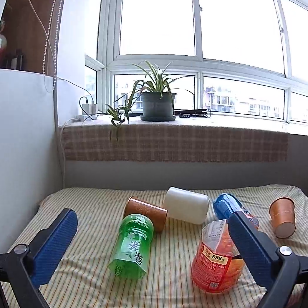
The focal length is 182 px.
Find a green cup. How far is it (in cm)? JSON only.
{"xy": [133, 245], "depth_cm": 25.9}
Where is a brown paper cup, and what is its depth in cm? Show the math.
Position in the image: (146, 213)
Endpoints: (126, 205), (165, 223)
Size in pixels = √((165 − 126)² + (223 − 205)²) = 43 px
Physical size ≈ 8.5 cm
Distance from the camera = focal length × physical size / size in pixels = 182 × 8.5 / 43 = 36.0 cm
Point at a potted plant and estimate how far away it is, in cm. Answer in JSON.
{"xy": [158, 106], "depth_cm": 67.8}
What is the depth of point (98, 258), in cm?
28.3
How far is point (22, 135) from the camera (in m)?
0.412
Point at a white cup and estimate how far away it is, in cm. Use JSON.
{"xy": [185, 205], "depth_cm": 37.1}
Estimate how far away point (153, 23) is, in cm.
110.8
